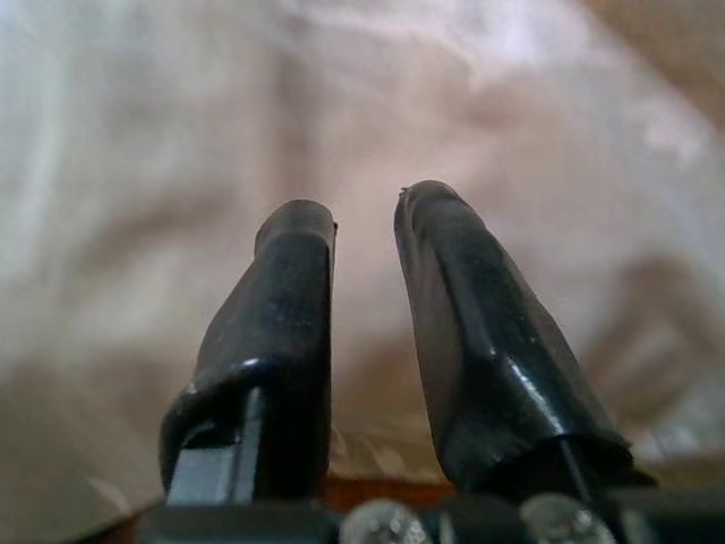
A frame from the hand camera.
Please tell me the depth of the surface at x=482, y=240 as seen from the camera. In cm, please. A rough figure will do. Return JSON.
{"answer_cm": 7}
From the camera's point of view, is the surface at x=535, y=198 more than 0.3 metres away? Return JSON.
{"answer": false}
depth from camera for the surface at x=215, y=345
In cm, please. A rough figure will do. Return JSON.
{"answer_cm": 6}
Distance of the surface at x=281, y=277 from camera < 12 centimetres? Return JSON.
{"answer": true}
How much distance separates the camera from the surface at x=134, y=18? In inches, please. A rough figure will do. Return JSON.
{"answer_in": 5}
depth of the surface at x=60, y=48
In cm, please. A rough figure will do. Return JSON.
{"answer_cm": 12}
